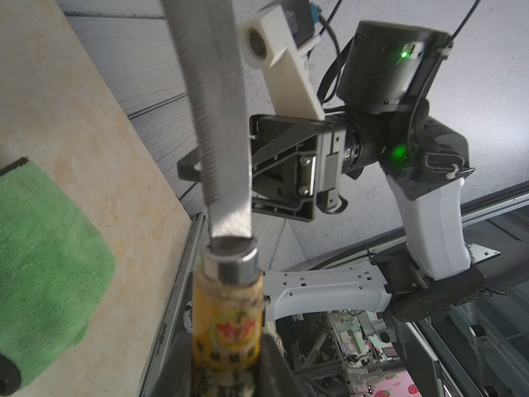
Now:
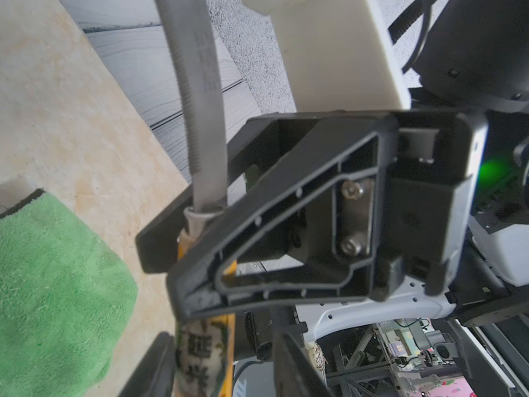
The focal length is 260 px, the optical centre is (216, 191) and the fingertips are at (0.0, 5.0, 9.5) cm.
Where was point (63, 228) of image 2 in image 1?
[48, 196]
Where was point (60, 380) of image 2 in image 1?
[43, 332]
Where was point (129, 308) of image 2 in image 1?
[108, 277]
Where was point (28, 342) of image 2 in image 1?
[12, 297]
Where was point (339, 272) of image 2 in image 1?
[295, 202]
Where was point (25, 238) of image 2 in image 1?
[12, 200]
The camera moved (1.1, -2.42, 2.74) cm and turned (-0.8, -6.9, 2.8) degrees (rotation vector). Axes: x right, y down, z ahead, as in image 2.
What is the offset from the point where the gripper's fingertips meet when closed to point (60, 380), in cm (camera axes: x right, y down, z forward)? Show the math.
Match in image 1: (43, 332)
Lens distortion: small
Without the rotation = (43, 332) rotated by (0.8, 6.9, -2.8) degrees = (92, 325)
Shift in y = 325 − 380 = -55 px
Pixels from centre = 325 − 191 = 134 px
Depth = (focal length × move down − pixels from centre × move ahead) ÷ shift = (260 × (-2.42) − 134 × 2.74) ÷ (-55) = (-629.2 − 367.16) ÷ (-55) = -996.36 ÷ (-55) = 18.1 cm
Right of the camera ≈ -11.0 cm
Down from the camera ≈ 12.3 cm
Offset = (right, down, depth) − fingertips = (-11.0, 12.3, 18.1) − (0.0, 5.0, 9.5) = (-11.0, 7.3, 8.6) cm
Would the fingertips close on that exact spot? no
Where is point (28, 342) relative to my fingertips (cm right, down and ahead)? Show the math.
Match in image 1: (12, 297)
Lens distortion: small
Without the rotation = (12, 297) rotated by (0.8, 6.9, -2.8) degrees = (64, 293)
Shift in y = 293 − 342 = -49 px
Pixels from centre = 293 − 191 = 102 px
Depth = (focal length × move down − pixels from centre × move ahead) ÷ shift = (260 × (-2.42) − 102 × 2.74) ÷ (-49) = (-629.2 − 279.48) ÷ (-49) = -908.68 ÷ (-49) = 18.5 cm
Right of the camera ≈ -13.5 cm
Down from the camera ≈ 10.0 cm
Offset = (right, down, depth) − fingertips = (-13.5, 10.0, 18.5) − (0.0, 5.0, 9.5) = (-13.5, 5.0, 9.0) cm
Would the fingertips close on that exact spot? no
